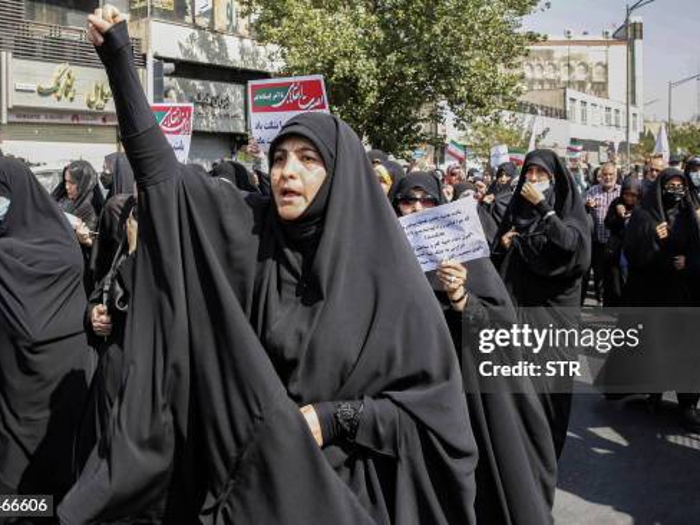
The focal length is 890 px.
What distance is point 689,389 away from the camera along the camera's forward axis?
5811 mm

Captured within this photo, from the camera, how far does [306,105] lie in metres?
6.33

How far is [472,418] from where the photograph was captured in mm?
3234

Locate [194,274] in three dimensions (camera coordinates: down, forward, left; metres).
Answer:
(0.03, 2.13, 0.37)

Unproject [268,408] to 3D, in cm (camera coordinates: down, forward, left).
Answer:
(33, 204, 18)

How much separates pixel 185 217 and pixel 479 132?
34.7 metres

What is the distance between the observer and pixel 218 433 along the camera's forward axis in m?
2.06

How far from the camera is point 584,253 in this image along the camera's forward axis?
5.16m

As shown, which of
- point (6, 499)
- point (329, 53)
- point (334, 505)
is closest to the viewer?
point (334, 505)

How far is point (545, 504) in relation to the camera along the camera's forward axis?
336 cm

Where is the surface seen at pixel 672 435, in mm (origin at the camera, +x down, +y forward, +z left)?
(1096, 5565, -2041)

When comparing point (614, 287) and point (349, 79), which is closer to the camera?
point (614, 287)

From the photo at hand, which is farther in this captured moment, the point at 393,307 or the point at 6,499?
the point at 6,499

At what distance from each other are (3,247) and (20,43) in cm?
1809

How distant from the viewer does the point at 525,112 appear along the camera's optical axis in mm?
50567

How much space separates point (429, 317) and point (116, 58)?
0.98 meters

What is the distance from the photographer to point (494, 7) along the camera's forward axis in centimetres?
1971

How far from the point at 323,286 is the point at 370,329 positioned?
162 mm

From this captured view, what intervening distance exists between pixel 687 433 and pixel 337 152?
4.18m

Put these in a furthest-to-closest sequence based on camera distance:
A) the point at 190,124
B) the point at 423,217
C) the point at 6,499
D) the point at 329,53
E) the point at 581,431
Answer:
the point at 329,53
the point at 190,124
the point at 581,431
the point at 6,499
the point at 423,217

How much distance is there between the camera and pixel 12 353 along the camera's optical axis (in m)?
4.44

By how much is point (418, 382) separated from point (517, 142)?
37688 mm

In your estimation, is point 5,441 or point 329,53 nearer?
point 5,441
